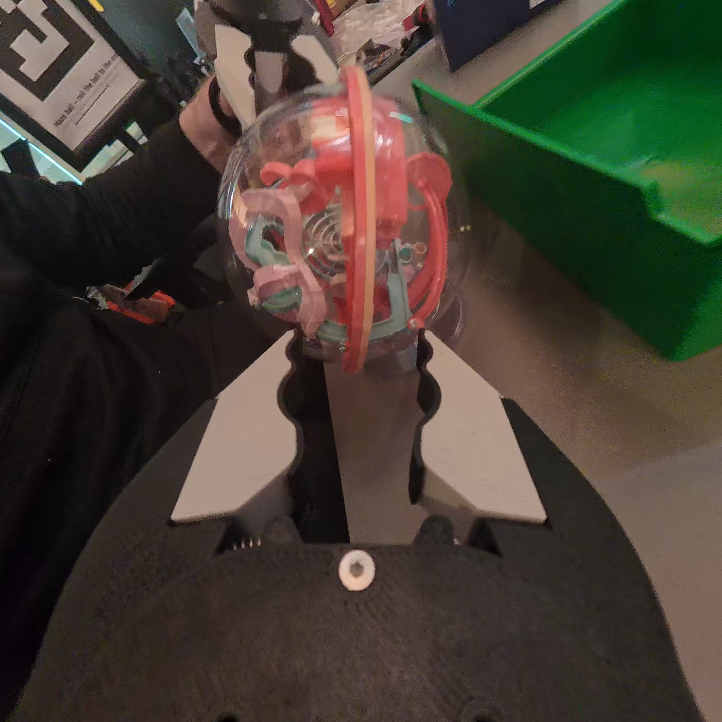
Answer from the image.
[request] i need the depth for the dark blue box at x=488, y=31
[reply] About 0.425m
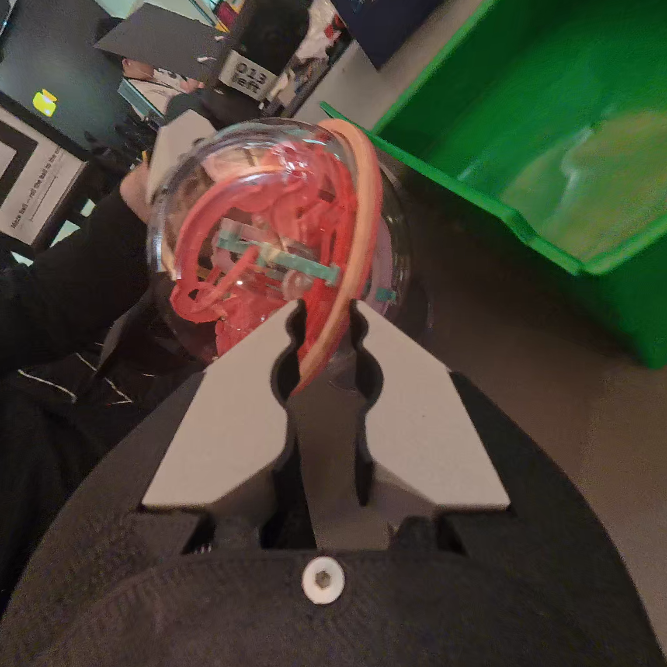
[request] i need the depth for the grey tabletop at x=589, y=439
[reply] About 0.157m
